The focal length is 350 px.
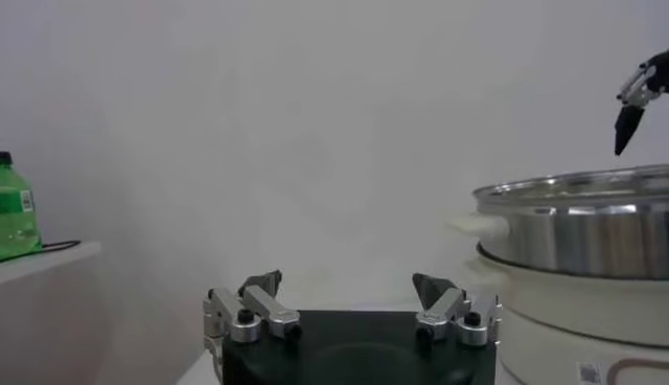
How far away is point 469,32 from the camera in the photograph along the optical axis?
61.4 centimetres

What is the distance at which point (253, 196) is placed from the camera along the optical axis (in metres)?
0.682

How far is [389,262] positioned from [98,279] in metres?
0.621

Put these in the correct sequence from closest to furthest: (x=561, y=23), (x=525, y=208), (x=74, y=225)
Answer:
(x=525, y=208) → (x=561, y=23) → (x=74, y=225)

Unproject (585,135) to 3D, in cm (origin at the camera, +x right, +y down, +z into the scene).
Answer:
(44.7, -10.5, 61.0)

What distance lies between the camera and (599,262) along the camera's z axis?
0.303 metres

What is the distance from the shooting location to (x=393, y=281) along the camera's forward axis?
67.3cm

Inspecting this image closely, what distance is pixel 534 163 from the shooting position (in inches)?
24.61

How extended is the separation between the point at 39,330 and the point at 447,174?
94.5cm

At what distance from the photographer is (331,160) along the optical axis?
0.661 metres

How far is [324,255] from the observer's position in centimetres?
68.1

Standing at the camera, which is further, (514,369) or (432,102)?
(432,102)

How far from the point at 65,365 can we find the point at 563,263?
0.991m

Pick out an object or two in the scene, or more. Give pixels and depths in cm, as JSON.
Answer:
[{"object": "green bottle", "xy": [15, 209], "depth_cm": 52.6}]

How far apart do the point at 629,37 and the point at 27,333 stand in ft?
4.400

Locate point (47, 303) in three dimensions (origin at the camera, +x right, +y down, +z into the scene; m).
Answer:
(-0.639, 0.242, 0.753)

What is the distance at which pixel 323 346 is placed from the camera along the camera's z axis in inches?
5.54

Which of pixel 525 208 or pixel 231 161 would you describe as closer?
pixel 525 208
